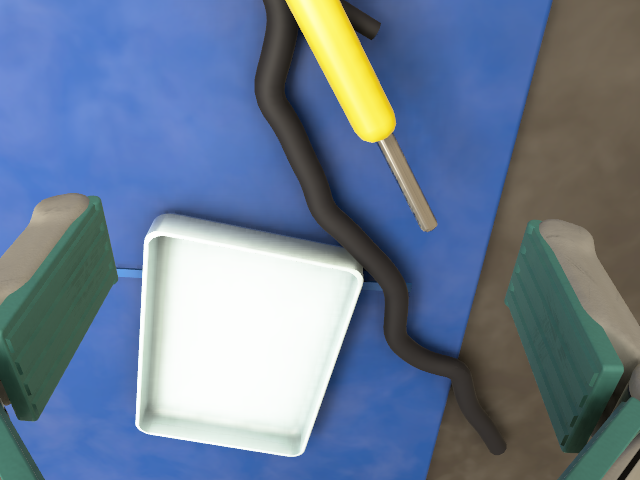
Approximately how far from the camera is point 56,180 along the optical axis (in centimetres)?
30.7

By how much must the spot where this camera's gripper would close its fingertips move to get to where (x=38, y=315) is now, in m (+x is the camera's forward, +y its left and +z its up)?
(-0.032, 0.050, -0.012)

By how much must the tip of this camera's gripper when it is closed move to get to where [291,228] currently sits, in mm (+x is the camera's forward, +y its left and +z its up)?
(184, 14, 8)

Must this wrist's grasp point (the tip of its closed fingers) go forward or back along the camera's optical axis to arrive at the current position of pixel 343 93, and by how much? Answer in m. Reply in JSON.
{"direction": "forward", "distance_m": 0.093}

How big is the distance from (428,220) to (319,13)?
101 mm

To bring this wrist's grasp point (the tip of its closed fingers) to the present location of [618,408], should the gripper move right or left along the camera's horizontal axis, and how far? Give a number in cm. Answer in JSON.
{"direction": "right", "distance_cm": 4.8}

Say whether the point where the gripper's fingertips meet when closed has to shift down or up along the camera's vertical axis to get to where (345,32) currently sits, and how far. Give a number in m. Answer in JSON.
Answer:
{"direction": "up", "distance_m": 0.082}

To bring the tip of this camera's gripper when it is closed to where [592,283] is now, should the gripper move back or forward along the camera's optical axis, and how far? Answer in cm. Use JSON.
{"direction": "back", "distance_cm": 2.7}

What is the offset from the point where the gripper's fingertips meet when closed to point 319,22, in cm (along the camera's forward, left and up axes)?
(7.9, -0.2, 8.4)

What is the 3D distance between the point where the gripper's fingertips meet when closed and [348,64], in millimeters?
112

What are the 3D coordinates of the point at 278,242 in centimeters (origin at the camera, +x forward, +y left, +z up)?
(31.2, 2.3, -0.1)

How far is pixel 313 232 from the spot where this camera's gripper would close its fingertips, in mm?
185

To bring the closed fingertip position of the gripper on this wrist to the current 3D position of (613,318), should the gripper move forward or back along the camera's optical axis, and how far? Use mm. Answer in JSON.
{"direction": "back", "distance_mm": 35}

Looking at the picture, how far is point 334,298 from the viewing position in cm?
34.6

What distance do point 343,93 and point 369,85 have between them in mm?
11

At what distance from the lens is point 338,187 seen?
304mm

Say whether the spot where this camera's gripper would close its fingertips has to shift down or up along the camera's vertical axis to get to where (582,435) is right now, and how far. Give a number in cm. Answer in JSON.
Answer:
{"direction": "down", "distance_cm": 3.3}

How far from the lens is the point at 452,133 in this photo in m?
0.283

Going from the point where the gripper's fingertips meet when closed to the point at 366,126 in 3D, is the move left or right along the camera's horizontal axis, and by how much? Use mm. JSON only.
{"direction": "right", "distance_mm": 21}
